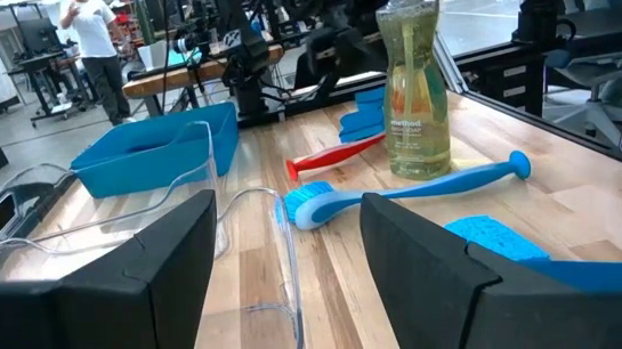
If you had to move the teal brush located at (408, 189) by hand to line it up with the gripper, which sideways direction in the image would you move it?
[A] left [B] right
Answer: [A] left
is the soap bottle located at (415, 80) left of my fingertips?
[A] Yes [B] No
Answer: [B] No
